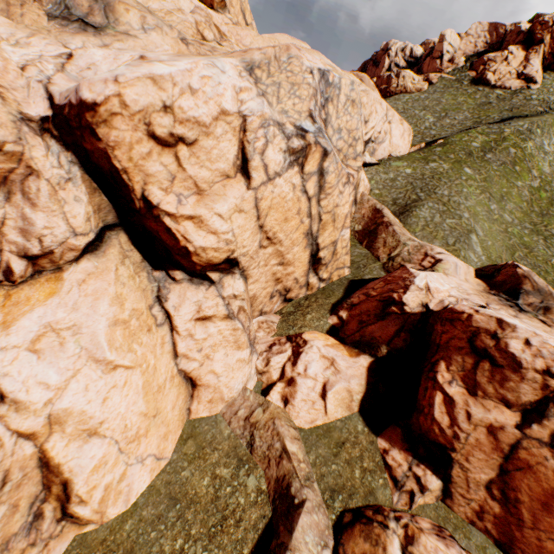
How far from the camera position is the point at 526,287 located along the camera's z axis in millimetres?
20500

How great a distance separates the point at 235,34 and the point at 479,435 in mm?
36711

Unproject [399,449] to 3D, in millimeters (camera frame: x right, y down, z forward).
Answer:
(5983, 8436, 13531)

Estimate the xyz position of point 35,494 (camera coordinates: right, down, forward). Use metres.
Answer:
(-8.88, 7.99, 10.17)

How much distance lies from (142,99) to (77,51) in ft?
26.8

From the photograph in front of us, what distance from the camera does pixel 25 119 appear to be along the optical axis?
37.8 feet

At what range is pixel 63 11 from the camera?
637 inches

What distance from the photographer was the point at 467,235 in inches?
1051

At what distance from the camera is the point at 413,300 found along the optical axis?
17.8m

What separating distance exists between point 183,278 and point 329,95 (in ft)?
46.2

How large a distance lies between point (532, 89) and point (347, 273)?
67.9 m

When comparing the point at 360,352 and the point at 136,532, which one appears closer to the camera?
the point at 136,532

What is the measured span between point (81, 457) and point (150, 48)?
70.9ft

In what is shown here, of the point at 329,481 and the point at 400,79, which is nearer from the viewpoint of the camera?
the point at 329,481

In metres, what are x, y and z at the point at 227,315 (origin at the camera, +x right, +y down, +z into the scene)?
(-2.74, 2.12, 15.25)

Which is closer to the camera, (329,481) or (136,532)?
(136,532)

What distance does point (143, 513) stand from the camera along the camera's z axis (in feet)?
36.9

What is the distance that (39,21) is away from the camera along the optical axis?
15.2 meters

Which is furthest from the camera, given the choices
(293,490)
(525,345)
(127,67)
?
(525,345)

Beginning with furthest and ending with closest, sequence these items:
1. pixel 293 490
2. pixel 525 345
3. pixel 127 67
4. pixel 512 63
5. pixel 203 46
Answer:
pixel 512 63, pixel 203 46, pixel 525 345, pixel 293 490, pixel 127 67

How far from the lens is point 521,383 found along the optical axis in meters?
12.2

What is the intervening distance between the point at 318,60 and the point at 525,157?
35.8 m

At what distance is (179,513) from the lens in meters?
11.3
